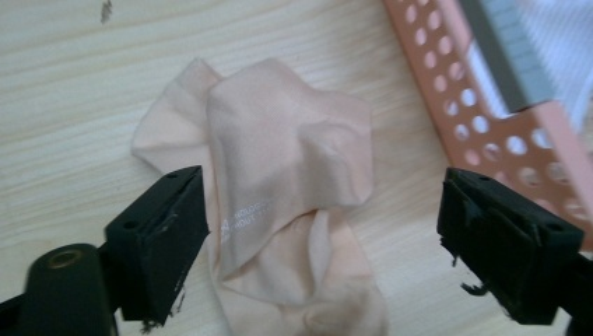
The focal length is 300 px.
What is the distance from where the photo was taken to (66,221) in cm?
16.4

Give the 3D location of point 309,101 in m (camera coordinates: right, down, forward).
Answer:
(0.009, -0.040, 0.184)

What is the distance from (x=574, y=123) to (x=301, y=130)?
0.515ft

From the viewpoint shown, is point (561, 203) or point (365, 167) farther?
point (365, 167)

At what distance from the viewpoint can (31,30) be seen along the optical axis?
178 mm

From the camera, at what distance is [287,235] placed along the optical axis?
0.551ft

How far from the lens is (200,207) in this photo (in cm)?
9.2

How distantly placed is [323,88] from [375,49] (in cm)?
4.5

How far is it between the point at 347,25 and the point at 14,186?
21.7 cm

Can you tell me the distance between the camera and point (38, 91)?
173mm

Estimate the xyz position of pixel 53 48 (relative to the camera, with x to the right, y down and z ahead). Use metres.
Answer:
(-0.143, -0.070, 0.178)

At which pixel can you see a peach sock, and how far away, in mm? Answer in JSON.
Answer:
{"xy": [280, 196], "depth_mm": 166}

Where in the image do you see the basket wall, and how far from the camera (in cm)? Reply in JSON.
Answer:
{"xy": [491, 133], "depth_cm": 14.6}

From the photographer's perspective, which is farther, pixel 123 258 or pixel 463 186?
pixel 463 186

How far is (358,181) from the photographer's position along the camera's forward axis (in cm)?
18.0

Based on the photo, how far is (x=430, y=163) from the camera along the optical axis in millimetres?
188

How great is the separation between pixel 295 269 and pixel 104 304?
0.406 ft

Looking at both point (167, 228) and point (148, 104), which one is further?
point (148, 104)

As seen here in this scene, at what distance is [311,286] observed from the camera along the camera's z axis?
0.166 metres
